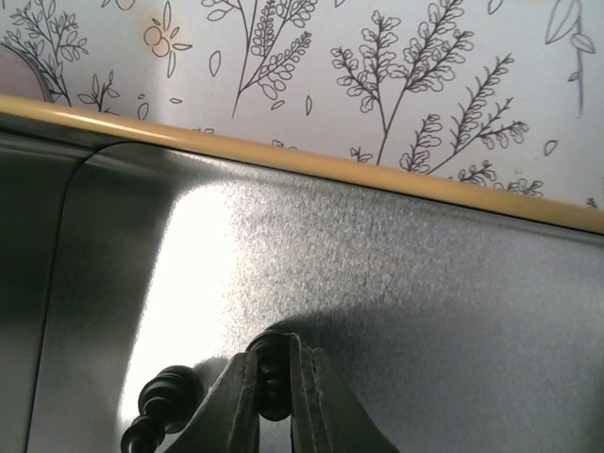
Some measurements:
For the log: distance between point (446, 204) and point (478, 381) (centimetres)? 4.6 centimeters
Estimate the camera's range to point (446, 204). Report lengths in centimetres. 10.2 centimeters
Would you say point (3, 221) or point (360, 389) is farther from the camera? point (360, 389)
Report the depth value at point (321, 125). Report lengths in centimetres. 10.6 centimeters
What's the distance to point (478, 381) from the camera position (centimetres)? 10.5 centimeters
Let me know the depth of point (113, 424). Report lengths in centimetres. 11.0 centimeters
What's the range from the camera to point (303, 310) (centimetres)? 10.6 centimeters
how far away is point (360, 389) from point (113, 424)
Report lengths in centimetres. 7.0 centimeters
